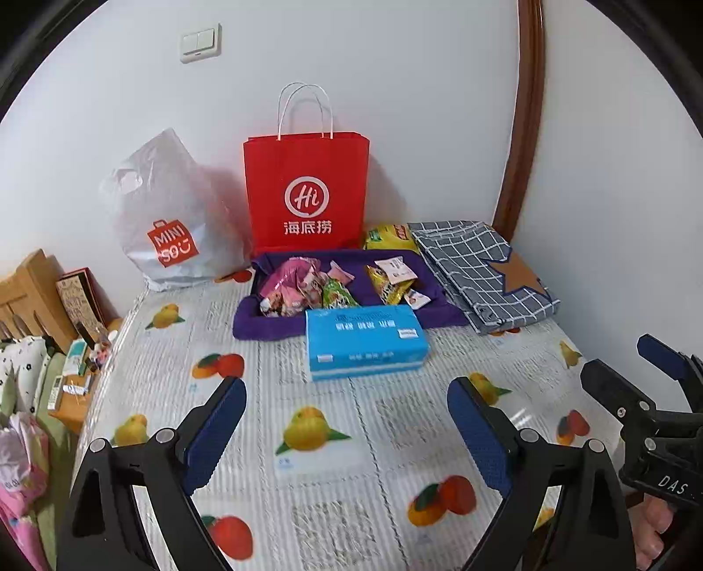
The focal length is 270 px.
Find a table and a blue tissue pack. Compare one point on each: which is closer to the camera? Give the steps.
Table: at (352, 439), depth ≈ 28.7 cm
Blue tissue pack: at (367, 341), depth ≈ 33.5 cm
Depths: 28.7 < 33.5
Closer: table
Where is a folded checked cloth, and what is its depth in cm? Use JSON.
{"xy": [483, 272], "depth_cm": 55.1}
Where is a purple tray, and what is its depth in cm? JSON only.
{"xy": [264, 327], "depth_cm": 39.0}
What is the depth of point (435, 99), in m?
0.472
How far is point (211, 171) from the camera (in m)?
0.491
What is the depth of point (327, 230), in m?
0.538
